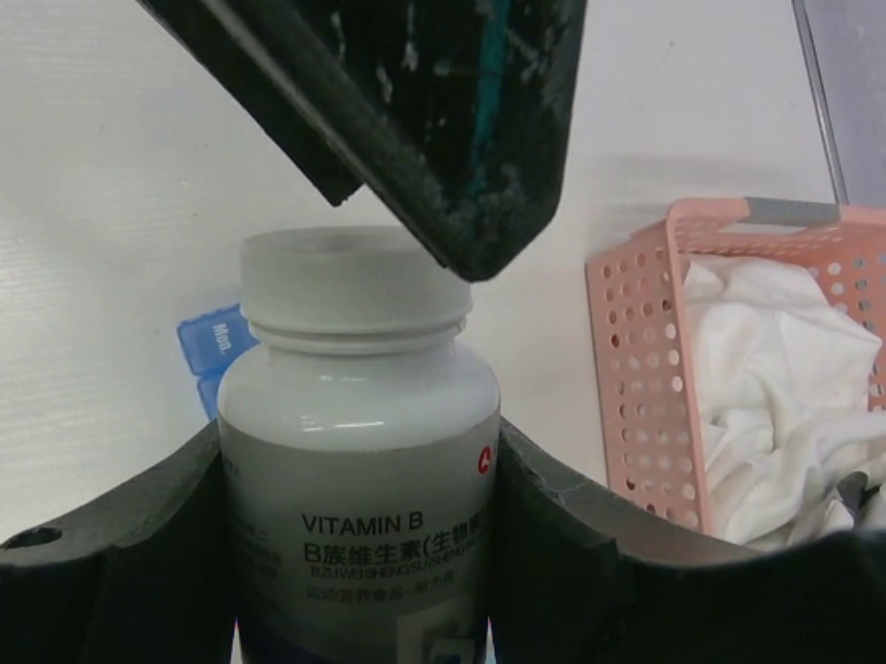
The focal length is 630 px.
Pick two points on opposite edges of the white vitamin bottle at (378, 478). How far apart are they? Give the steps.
True size ≈ 4.5 cm
Endpoints: (227, 478), (493, 478)
Size in the image = 493 - 227 = 266 px
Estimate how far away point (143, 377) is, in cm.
31.6
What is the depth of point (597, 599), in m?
0.065
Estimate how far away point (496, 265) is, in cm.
6.3
